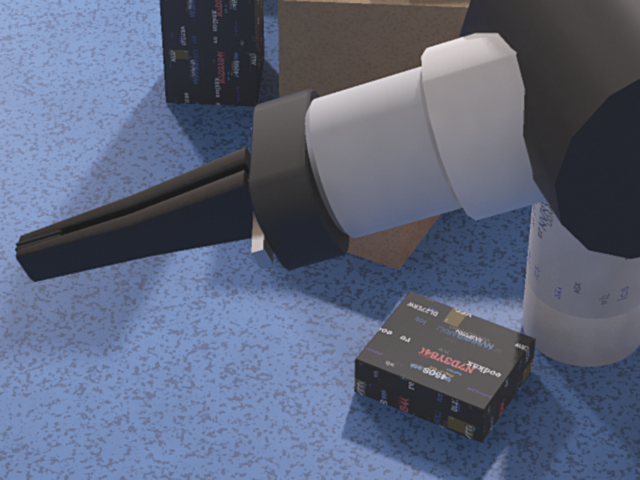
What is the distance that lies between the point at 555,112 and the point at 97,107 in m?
0.70

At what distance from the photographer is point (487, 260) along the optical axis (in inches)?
49.76

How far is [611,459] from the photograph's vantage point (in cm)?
113.1

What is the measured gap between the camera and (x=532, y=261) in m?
1.17

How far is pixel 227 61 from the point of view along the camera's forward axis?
53.76 inches

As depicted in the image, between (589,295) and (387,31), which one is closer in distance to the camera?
(589,295)

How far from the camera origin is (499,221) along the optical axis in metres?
1.29

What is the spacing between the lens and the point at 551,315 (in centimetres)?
117.4

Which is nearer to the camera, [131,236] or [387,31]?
[131,236]

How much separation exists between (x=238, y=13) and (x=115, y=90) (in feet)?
0.40

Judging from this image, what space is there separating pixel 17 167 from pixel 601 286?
0.43m

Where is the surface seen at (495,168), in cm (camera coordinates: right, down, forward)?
(6.9, -2.8, 77.0)

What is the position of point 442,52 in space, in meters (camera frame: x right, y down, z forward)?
(0.049, -0.076, 0.785)

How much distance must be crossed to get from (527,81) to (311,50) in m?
0.56

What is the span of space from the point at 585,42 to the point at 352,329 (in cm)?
49.8

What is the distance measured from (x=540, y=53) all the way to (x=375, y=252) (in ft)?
1.67

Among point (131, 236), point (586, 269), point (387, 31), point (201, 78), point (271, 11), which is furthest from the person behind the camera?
point (271, 11)

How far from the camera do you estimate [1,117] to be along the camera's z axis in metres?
1.38

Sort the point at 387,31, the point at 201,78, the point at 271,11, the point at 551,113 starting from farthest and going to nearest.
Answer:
the point at 271,11, the point at 201,78, the point at 387,31, the point at 551,113

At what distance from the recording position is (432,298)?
1236 mm

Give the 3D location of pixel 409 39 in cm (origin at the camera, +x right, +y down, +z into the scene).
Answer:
(5.9, -13.3, 129.2)

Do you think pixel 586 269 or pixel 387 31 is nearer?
pixel 586 269

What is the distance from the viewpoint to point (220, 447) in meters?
1.14
